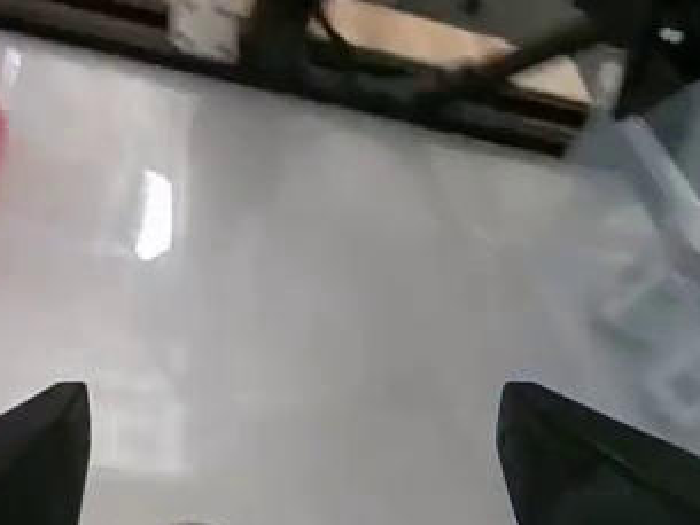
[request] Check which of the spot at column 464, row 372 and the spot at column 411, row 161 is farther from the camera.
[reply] the spot at column 411, row 161
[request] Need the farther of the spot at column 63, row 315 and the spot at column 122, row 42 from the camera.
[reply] the spot at column 122, row 42
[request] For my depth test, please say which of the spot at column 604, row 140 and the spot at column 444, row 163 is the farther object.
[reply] the spot at column 444, row 163
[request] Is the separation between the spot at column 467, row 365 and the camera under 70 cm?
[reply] yes
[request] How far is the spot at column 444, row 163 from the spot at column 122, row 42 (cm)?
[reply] 28.9 cm
